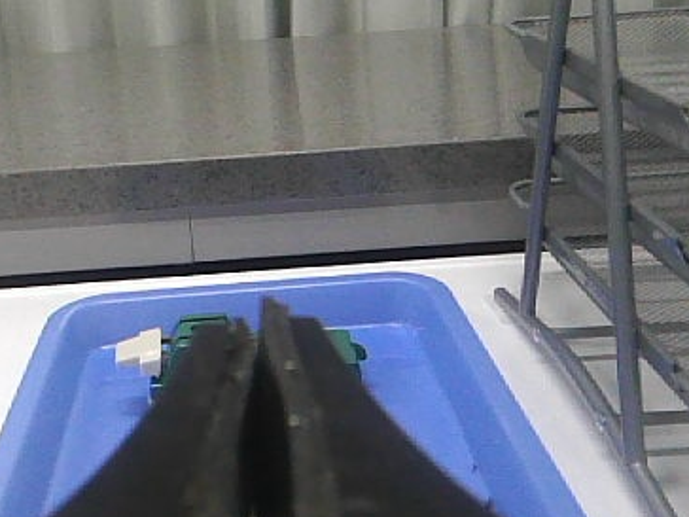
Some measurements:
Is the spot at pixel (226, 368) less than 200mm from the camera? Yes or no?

Yes.

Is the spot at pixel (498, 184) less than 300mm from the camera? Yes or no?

No.

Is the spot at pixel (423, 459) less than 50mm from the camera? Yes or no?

No.

